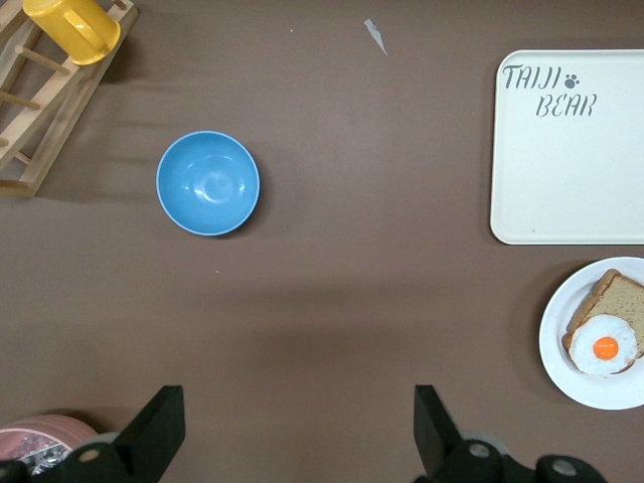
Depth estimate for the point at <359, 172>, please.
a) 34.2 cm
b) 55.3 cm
b
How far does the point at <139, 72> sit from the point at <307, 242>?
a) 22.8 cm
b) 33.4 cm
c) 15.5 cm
b
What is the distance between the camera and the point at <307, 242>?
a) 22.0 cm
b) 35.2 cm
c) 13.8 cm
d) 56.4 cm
d
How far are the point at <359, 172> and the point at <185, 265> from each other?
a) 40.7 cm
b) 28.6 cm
b
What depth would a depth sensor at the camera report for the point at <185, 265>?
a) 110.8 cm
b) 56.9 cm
b
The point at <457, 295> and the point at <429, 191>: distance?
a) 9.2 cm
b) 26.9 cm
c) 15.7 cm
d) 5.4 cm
c
